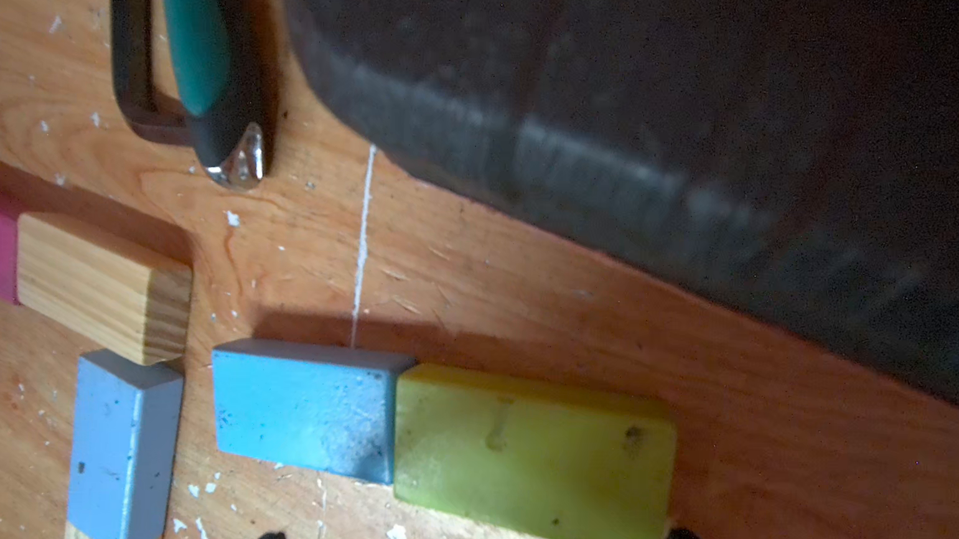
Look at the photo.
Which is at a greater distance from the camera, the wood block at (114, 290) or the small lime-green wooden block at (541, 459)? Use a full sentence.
Depth comparison of the wood block at (114, 290) and the small lime-green wooden block at (541, 459): the farther is the wood block.

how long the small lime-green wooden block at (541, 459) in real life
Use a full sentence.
End to end, the small lime-green wooden block at (541, 459) spans about 61 millimetres.

